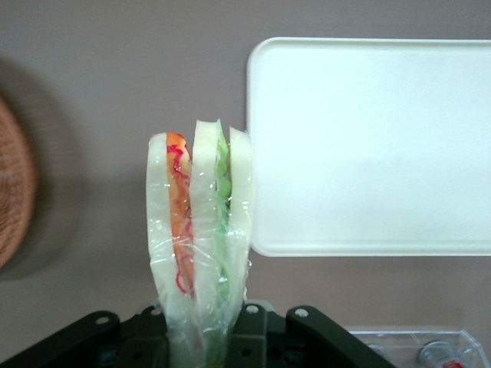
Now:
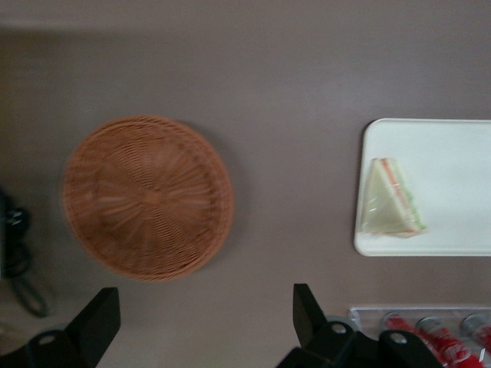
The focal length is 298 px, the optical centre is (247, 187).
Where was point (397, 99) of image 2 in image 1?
[297, 5]
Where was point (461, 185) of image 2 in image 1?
[407, 145]
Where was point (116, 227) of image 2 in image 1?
out of view
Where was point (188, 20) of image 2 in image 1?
out of view
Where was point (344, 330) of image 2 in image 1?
on the gripper
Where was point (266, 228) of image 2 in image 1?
[113, 215]
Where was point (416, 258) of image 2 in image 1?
[345, 259]
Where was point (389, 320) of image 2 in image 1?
hidden
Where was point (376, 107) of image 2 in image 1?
[264, 20]
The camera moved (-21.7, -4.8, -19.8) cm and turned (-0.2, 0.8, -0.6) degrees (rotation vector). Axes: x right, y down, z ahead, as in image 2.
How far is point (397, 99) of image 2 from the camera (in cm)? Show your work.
Match in image 1: (297, 5)
Lens distortion: small
Without the rotation = (297, 5) rotated by (0.2, -0.8, 0.6) degrees = (295, 4)
Shift in x = 295 - 397 = -102 px
Pixels from centre = 295 - 247 = 48 px
Depth = (focal length × move right - pixels from centre × move ahead) / shift = (298 × (-21.7) - 48 × (-19.8)) / (-102) = (-6466.6 - (-950.4)) / (-102) = -5516.2 / (-102) = 54.1 cm
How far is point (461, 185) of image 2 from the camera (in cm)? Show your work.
Match in image 1: (407, 145)
Lens distortion: small
Without the rotation = (407, 145) rotated by (0.2, -0.8, 0.6) degrees = (402, 146)
Shift in x = 402 - 461 = -59 px
Pixels from centre = 402 - 247 = 155 px
Depth = (focal length × move right - pixels from centre × move ahead) / shift = (298 × (-21.7) - 155 × (-19.8)) / (-59) = (-6466.6 - (-3069)) / (-59) = -3397.6 / (-59) = 57.6 cm
